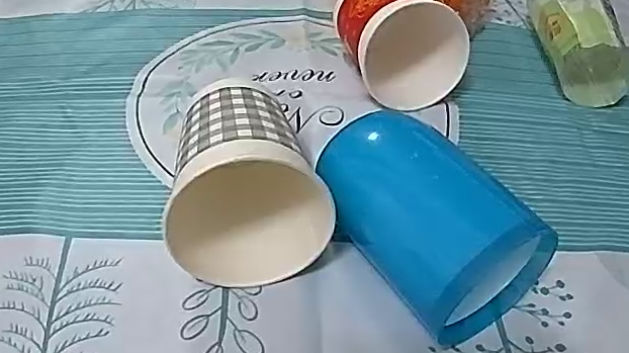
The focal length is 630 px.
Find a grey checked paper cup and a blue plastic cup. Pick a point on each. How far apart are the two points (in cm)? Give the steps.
Grey checked paper cup: at (243, 186), depth ~ 25.5 cm
Blue plastic cup: at (425, 217), depth ~ 24.6 cm
Difference in the image plane ~ 7.5 cm
Depth difference = 25.5 - 24.6 = 0.9 cm
Distance = sqrt(difference in the image plane**2 + depth difference**2) = sqrt(7.5**2 + 0.9**2) = 7.6 cm
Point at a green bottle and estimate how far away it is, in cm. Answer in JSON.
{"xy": [578, 36], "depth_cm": 35.2}
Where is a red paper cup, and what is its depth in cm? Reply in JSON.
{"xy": [400, 39], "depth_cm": 34.0}
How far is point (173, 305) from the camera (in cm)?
28.0
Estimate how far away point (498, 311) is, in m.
0.277
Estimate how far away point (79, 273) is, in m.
0.292
